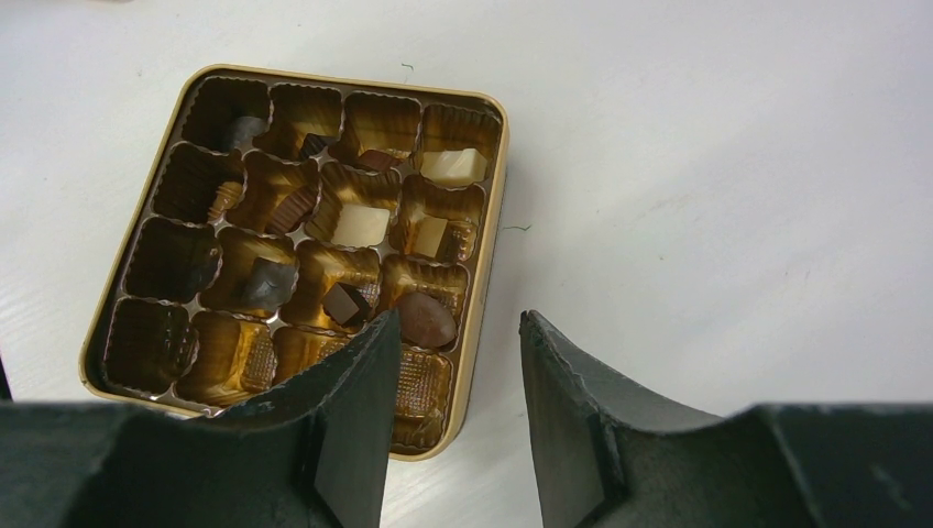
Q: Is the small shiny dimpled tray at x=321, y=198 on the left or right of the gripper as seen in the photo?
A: left
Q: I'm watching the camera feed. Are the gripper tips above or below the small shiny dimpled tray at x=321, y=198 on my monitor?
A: below
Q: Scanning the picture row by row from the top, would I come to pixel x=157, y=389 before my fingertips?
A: no
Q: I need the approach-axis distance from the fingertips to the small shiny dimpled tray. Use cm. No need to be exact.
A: 10
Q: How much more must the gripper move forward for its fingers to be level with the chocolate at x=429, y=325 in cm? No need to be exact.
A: 5
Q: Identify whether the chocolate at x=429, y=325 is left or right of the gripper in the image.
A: left
